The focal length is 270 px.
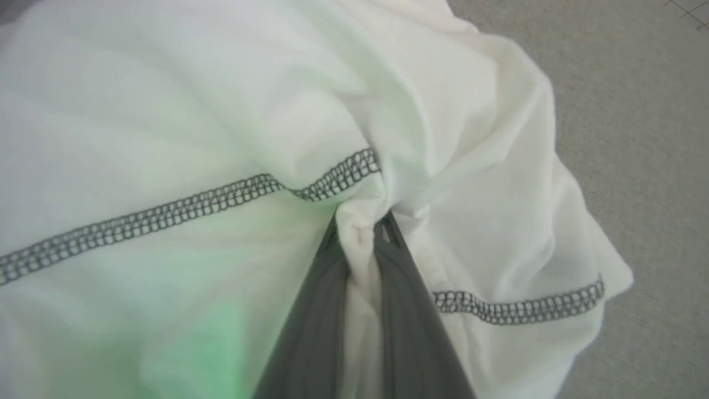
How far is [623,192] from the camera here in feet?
0.480

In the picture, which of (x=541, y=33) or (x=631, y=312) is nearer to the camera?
(x=631, y=312)

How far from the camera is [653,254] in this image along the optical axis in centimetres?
14.1

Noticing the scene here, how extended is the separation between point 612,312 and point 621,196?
0.206ft

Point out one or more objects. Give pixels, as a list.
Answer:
- garment [165,110]

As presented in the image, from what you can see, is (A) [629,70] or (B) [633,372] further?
(A) [629,70]

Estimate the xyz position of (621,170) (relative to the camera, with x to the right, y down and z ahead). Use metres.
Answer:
(0.154, -0.011, 0.149)

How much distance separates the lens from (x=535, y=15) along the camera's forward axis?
0.169m

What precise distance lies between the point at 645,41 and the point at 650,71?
0.083 ft

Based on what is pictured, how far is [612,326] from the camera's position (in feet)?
0.431

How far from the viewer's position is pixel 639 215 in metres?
0.144

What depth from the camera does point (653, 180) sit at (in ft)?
0.492

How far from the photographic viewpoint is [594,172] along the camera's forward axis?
147 millimetres

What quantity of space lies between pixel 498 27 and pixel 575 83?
57 mm

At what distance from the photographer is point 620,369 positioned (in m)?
0.128

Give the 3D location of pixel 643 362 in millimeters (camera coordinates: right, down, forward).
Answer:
(150, 90, 129)

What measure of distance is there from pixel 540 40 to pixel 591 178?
0.090 meters
